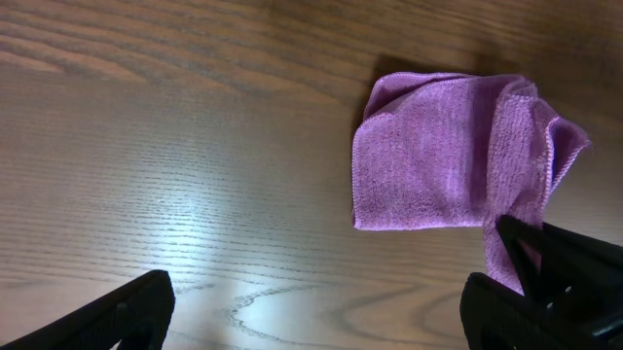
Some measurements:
Q1. Given 700 millimetres, is point column 609, row 154 nearer the camera than that? Answer yes or no.
A1. yes

Q2. Given 100 millimetres, is point column 306, row 302 nearer the camera than that? Answer yes or no.
A2. no

Q3. Given 220 millimetres, is point column 261, row 147 nearer the camera than that? Answer yes or no.
A3. no

